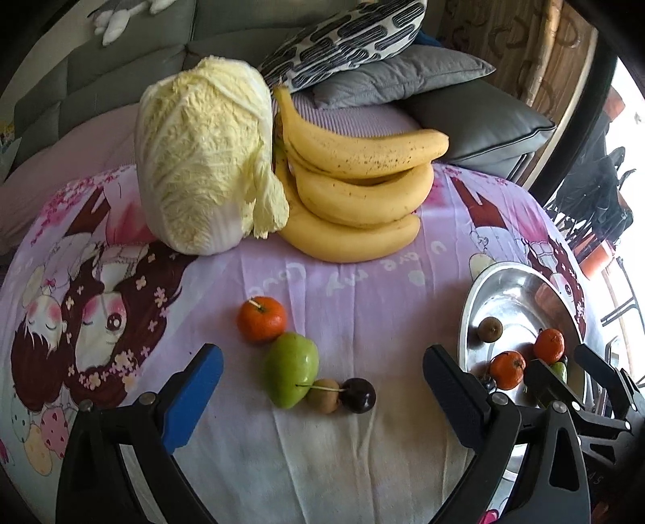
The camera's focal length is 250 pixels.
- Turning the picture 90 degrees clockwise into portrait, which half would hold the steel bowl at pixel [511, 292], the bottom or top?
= bottom
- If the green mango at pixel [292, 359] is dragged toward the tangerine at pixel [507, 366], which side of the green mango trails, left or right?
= left
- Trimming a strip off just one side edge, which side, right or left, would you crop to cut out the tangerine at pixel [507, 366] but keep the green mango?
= right
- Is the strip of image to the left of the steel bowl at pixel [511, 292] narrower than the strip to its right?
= no
